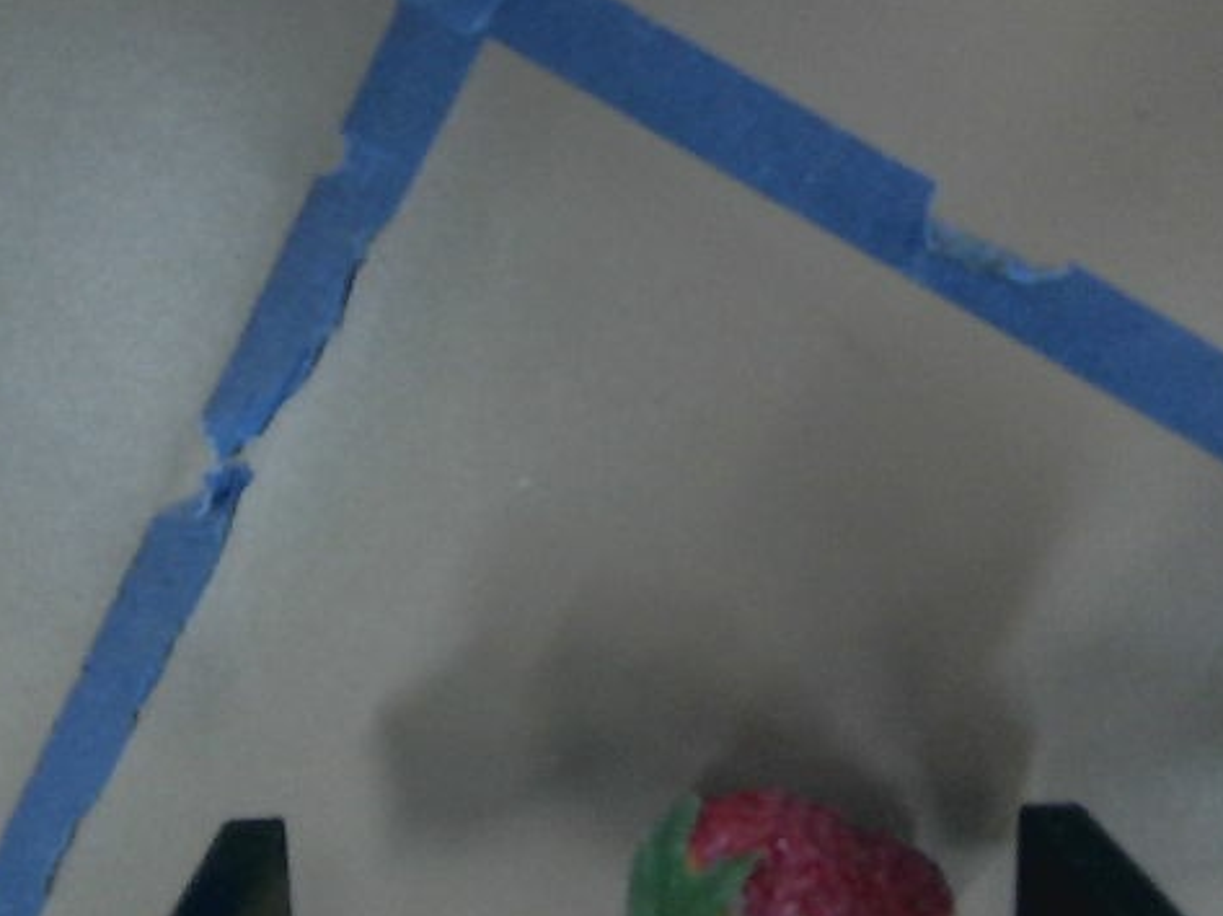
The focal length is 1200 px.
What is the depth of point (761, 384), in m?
0.137
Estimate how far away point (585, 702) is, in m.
0.151
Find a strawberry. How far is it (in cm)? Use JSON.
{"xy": [771, 914], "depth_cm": 12.5}
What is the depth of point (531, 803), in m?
0.156
